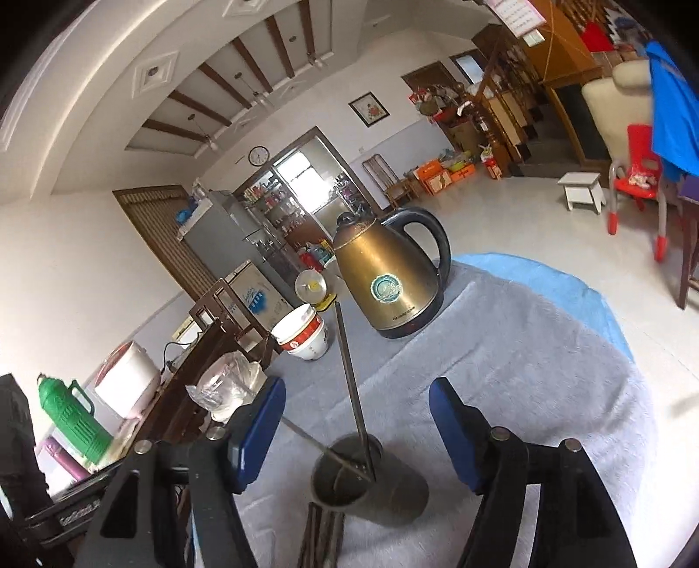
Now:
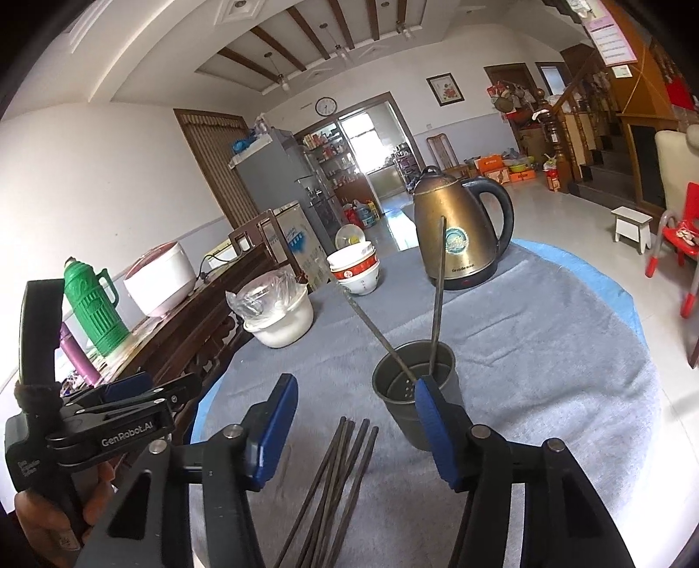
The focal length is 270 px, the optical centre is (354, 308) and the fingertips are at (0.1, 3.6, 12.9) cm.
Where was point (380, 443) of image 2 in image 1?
[349, 524]
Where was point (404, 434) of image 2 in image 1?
[366, 518]
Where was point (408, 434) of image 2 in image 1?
[373, 518]
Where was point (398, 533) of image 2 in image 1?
out of view
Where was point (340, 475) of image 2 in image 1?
[317, 558]
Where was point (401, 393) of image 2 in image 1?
[352, 484]
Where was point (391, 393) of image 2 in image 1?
[339, 489]
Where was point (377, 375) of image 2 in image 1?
[316, 477]
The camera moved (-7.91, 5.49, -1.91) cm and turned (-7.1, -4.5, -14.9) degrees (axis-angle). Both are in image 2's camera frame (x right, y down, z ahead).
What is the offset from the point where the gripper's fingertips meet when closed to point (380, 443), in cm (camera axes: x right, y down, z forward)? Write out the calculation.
Match in image 1: (349, 524)
Lens distortion: too large to triangulate
Depth ≈ 29.6 cm
Right of the camera ≈ 3.2 cm
Down from the camera ≈ 16.3 cm
From the fingertips = (right, down, depth) - fingertips = (3.2, 16.3, 29.6) - (0.1, 3.6, 12.9) = (3.1, 12.7, 16.7) cm
Between the fingers? no
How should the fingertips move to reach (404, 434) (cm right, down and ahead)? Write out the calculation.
Match in image 1: (366, 518)
Lens distortion: too large to triangulate
Depth ≈ 27.2 cm
Right of the camera ≈ 5.6 cm
Down from the camera ≈ 14.1 cm
From the fingertips = (right, down, depth) - fingertips = (5.6, 14.1, 27.2) - (0.1, 3.6, 12.9) = (5.5, 10.5, 14.3) cm
Between the fingers? no
